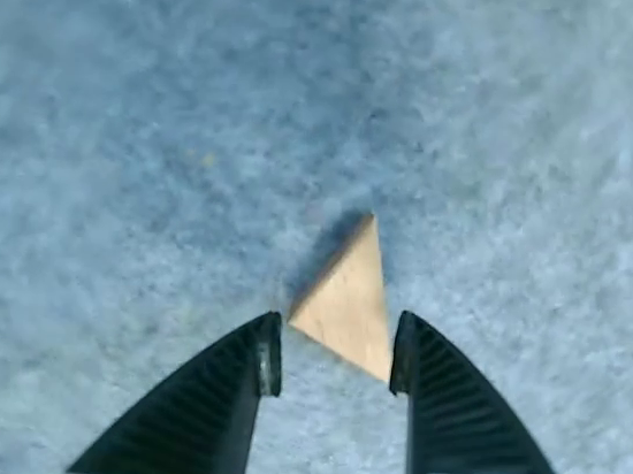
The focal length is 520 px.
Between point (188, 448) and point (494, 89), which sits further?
point (494, 89)

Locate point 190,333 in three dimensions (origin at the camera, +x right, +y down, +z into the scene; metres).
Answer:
(-0.033, 0.025, 0.137)

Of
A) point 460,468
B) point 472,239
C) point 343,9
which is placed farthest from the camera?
point 472,239

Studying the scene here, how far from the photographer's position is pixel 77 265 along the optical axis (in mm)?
127

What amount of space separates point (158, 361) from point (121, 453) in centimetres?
5.8

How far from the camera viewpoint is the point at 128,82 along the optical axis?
0.370ft

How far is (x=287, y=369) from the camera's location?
0.14 m

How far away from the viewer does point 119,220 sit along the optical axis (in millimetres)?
124

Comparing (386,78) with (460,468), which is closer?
(460,468)

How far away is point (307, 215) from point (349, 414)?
0.06 metres

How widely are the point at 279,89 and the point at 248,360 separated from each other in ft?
0.20

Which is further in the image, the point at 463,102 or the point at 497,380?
the point at 497,380

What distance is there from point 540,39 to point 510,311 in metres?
0.07

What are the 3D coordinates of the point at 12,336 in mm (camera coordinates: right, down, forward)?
(-78, 25, 133)

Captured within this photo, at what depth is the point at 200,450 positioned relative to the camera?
8.5cm

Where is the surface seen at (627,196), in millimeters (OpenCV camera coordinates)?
(78, -10, 131)

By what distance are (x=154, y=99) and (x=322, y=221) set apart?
47 millimetres

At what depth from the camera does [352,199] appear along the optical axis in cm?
12.6

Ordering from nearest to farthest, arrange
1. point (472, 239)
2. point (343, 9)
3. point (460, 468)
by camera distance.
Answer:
1. point (460, 468)
2. point (343, 9)
3. point (472, 239)

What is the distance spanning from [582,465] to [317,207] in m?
0.12

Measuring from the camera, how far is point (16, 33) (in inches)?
4.23

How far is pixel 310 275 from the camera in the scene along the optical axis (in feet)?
0.44

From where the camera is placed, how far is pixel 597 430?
159 millimetres
